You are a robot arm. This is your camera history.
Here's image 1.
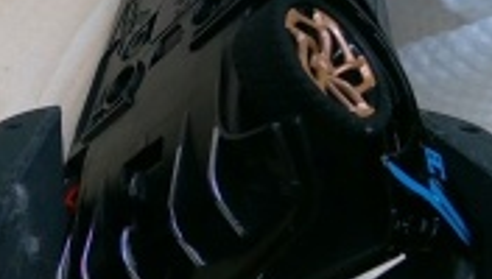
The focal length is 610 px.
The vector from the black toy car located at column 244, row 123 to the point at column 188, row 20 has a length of 3 centimeters.
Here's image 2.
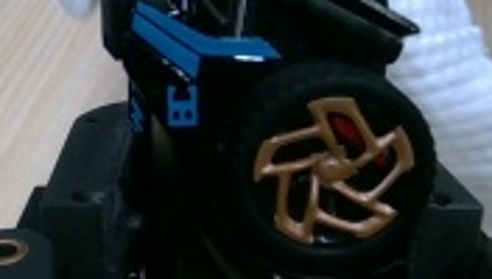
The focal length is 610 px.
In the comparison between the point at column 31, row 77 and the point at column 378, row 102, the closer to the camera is the point at column 378, row 102.
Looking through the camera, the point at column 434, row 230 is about 8 centimeters away.
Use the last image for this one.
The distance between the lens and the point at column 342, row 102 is 7 centimeters.
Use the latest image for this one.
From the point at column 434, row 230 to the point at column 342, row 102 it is 2 centimeters.
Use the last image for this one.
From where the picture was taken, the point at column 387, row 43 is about 8 centimeters away.
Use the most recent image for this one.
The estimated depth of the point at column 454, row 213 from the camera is 8 centimeters.
